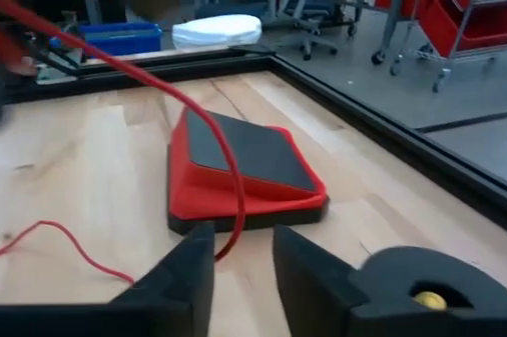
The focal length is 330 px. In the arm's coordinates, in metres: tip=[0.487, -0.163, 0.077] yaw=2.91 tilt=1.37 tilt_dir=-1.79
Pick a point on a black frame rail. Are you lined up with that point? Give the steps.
Black frame rail: pixel (499, 200)
Spot straight below the gripper: below the image
Error right in the image ≈ 0.178 m
Error up in the image ≈ 0.094 m
Image right, in the arm's axes = (cos(yaw), sin(yaw)) = (cos(2.91), sin(2.91)) = (-0.973, 0.230)
Image up, in the arm's axes = (-sin(yaw), cos(yaw)) = (-0.230, -0.973)
Move = error right × image right + error up × image up = 0.178 × (-0.973, 0.230) + 0.094 × (-0.230, -0.973) = (-0.195, -0.051) m
Target = tip + move = (0.487, -0.163) + (-0.195, -0.051) = (0.292, -0.214) m
Length of the move = √((-0.195)² + (-0.051)²) = 0.202 m
Lined up (within 0.02 m)? 0.202 ≥ 0.02, so no
